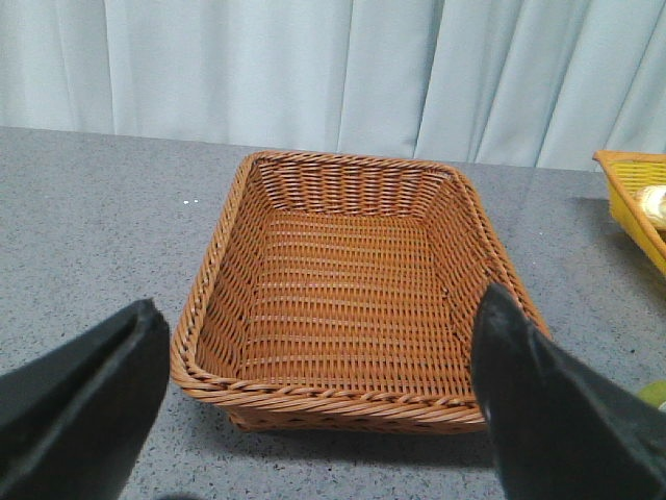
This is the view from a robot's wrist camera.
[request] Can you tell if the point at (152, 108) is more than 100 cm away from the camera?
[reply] No
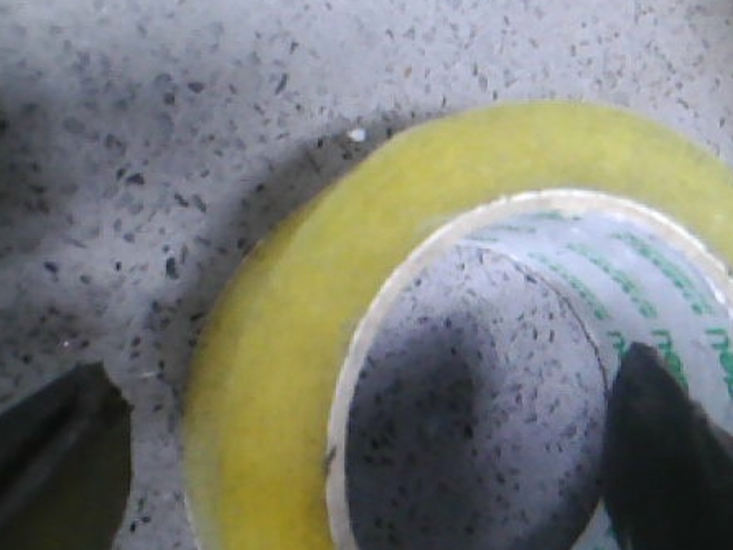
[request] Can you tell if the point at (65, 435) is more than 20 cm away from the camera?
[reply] No
